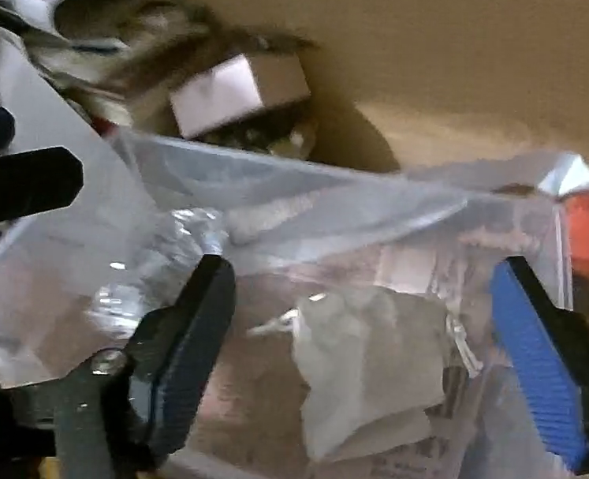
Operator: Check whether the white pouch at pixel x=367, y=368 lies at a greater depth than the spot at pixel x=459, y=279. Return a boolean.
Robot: false
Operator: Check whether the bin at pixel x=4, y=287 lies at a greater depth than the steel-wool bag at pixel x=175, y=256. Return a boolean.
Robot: false
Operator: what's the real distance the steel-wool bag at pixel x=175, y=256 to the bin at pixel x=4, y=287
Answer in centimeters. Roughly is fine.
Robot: 10
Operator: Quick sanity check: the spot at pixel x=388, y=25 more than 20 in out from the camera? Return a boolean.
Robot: false
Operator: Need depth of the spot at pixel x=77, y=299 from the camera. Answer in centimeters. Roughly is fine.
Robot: 27
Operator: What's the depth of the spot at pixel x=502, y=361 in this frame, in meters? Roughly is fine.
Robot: 0.23
